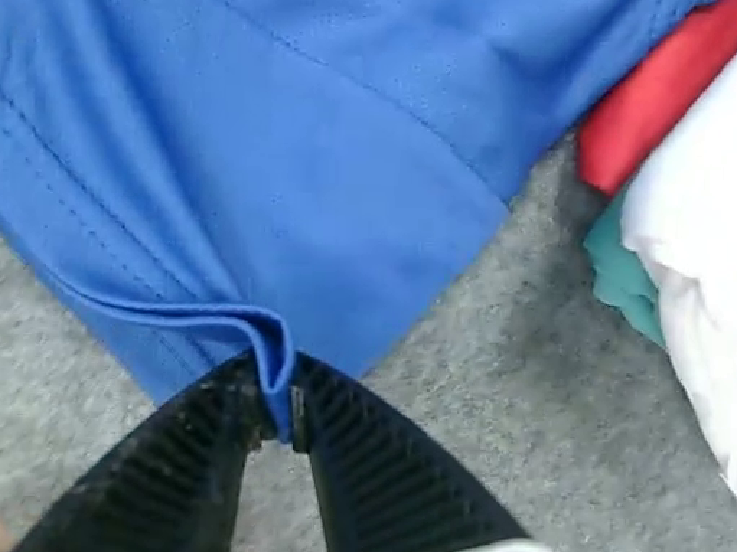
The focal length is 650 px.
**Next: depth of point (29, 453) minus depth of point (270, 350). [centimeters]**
3.0 cm.

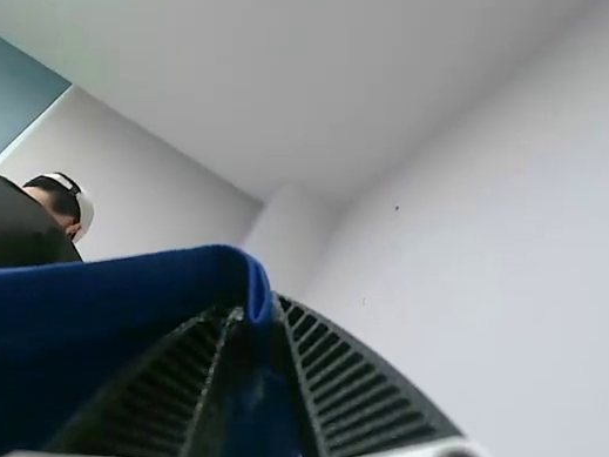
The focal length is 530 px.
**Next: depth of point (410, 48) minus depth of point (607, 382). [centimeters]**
61.6 cm.

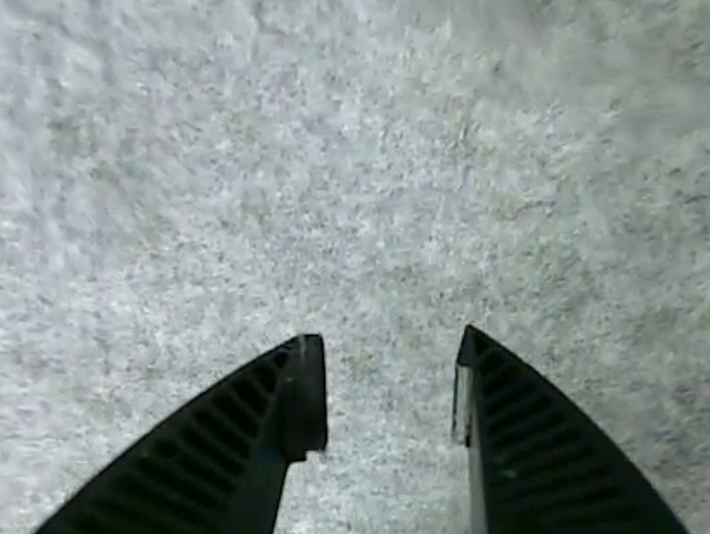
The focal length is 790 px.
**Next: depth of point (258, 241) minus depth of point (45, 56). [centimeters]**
2.7 cm.

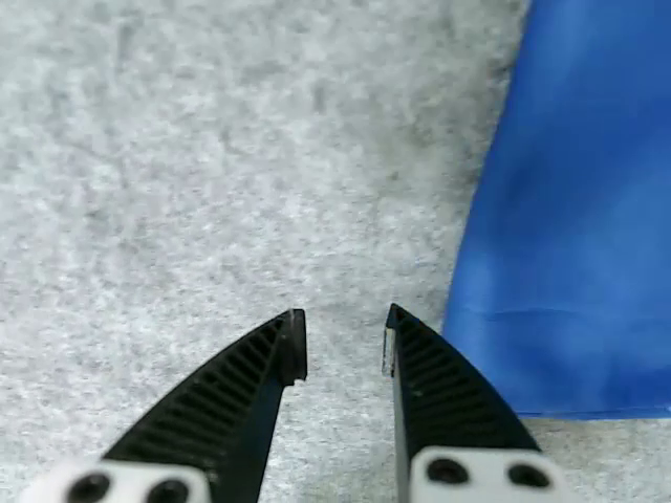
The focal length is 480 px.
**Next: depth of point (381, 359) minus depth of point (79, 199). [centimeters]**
4.0 cm.

